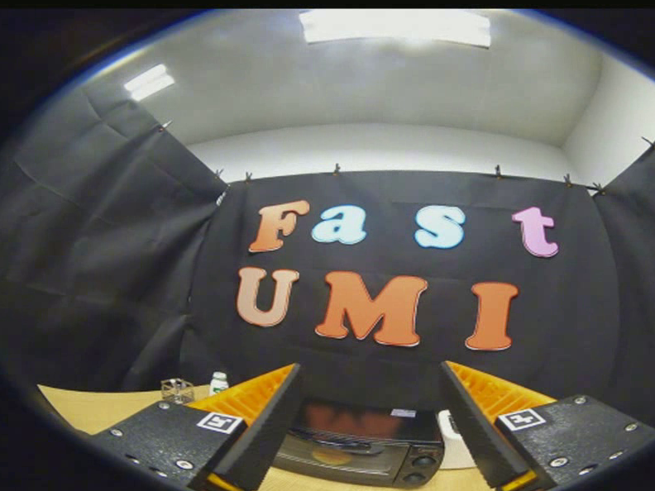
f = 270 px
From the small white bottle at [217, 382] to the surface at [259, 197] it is 105.2 cm.
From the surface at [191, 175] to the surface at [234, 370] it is 114.6 cm.
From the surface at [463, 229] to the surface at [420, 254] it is 22.0 cm.
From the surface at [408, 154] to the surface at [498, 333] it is 164.6 cm.
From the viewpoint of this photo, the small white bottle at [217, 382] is 69.5 cm away.
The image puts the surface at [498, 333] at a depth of 74.1 cm.
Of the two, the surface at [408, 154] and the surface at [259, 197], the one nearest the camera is the surface at [259, 197].
